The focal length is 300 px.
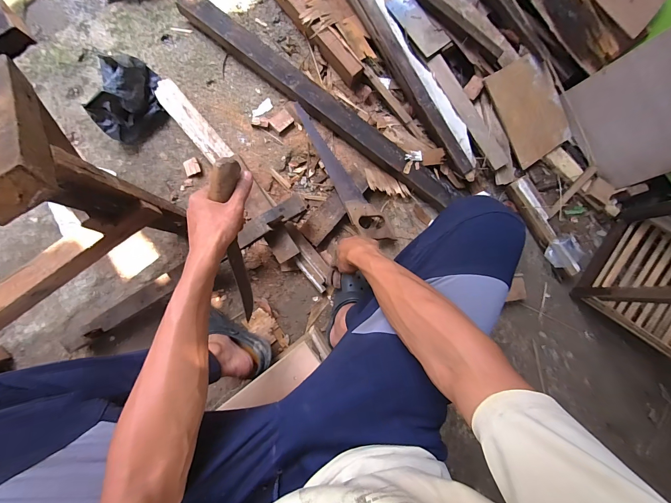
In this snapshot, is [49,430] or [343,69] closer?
[49,430]

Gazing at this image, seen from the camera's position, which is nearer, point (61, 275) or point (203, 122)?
point (61, 275)

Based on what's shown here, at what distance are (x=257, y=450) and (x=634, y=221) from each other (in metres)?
1.102

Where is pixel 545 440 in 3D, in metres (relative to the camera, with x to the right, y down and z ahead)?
(0.158, 0.143, 0.226)

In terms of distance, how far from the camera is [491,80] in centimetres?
79.8

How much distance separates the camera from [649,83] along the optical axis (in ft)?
2.355

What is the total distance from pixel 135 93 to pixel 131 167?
0.176 meters

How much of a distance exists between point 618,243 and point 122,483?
1.170 metres

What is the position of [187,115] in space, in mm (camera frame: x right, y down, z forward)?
(-366, -337, 746)

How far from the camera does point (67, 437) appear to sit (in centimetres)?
31.6

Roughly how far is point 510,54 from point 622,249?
0.619 meters

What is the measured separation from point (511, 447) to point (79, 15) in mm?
1252

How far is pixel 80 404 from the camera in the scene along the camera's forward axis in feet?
1.135

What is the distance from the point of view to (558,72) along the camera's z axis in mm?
799

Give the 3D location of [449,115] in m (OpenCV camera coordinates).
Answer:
(0.294, -0.349, 0.776)

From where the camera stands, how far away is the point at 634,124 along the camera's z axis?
78.6 centimetres

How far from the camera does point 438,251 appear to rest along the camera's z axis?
16.50 inches

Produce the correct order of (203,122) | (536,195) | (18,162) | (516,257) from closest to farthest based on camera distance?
(18,162) → (516,257) → (203,122) → (536,195)

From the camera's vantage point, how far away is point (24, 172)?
0.269 m

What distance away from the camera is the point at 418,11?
79.5 cm

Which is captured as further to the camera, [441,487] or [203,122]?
[203,122]

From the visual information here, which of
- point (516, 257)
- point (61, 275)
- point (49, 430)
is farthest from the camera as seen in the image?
point (61, 275)

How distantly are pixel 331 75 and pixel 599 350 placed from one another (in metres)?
1.121
